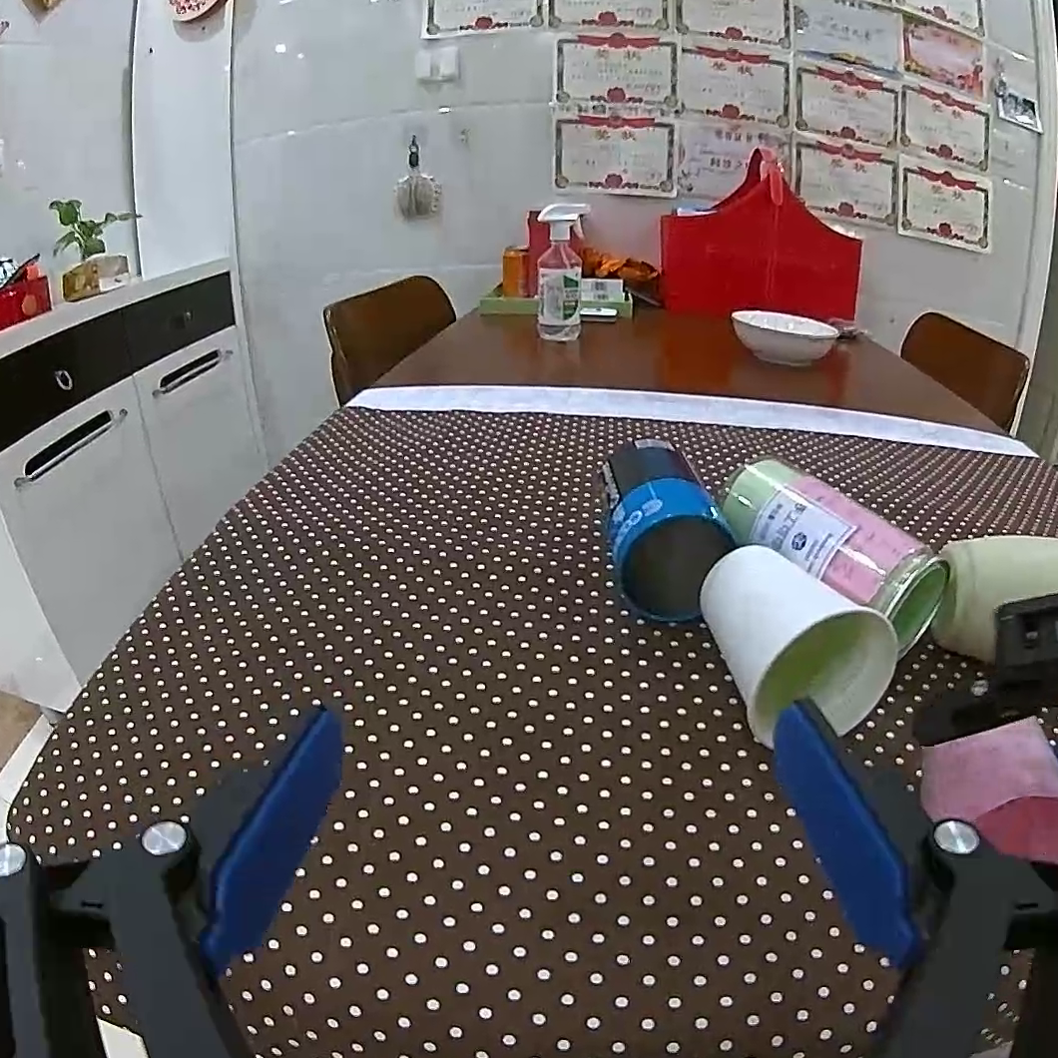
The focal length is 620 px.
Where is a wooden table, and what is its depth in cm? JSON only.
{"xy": [651, 357], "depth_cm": 82.4}
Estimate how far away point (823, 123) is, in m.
1.07
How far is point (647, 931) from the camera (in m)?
0.18
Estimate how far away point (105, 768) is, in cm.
22.1
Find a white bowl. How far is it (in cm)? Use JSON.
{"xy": [784, 336], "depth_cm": 80.0}
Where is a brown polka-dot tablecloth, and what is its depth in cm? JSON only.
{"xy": [450, 677], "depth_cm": 29.6}
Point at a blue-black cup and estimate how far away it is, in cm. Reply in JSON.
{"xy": [661, 527], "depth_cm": 30.6}
